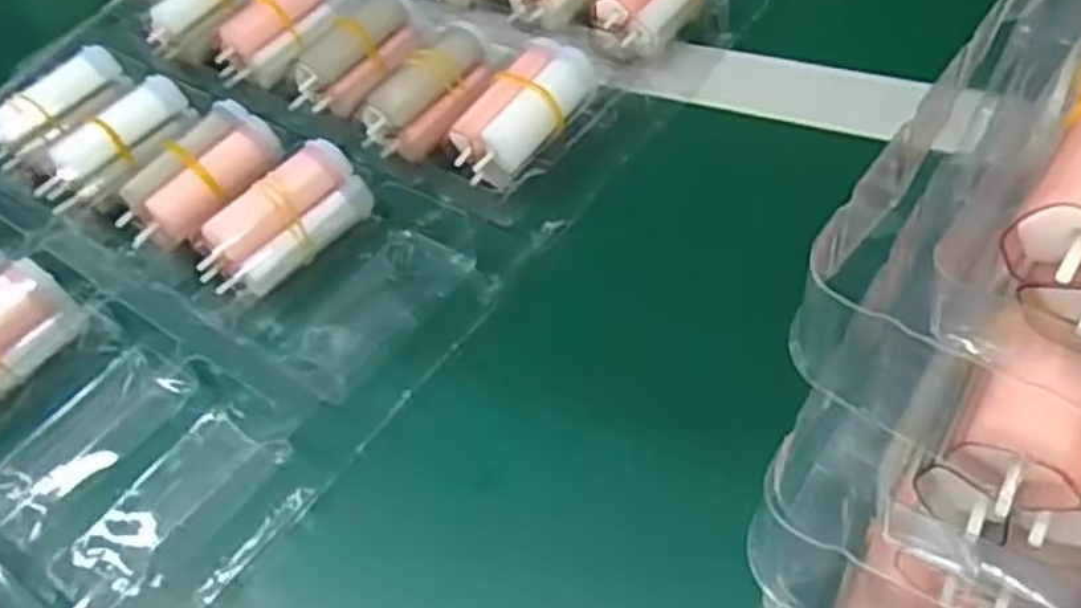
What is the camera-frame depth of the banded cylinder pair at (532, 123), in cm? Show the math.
Edges: (458, 167), (579, 49)
Actual size across the view ≈ 6.8 cm
Size in the image = √((579 − 458)² + (167 − 49)²) = 169 px
Focal length ≈ 910 px
Depth = focal length × actual size / size in the image = 910 × 6.8 / 169 = 36.6 cm
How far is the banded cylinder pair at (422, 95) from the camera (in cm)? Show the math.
Edges: (475, 27), (369, 141)
Actual size across the view ≈ 6.6 cm
Size in the image = √((475 − 369)² + (141 − 27)²) = 156 px
Depth = focal length × actual size / size in the image = 910 × 6.6 / 156 = 38.5 cm
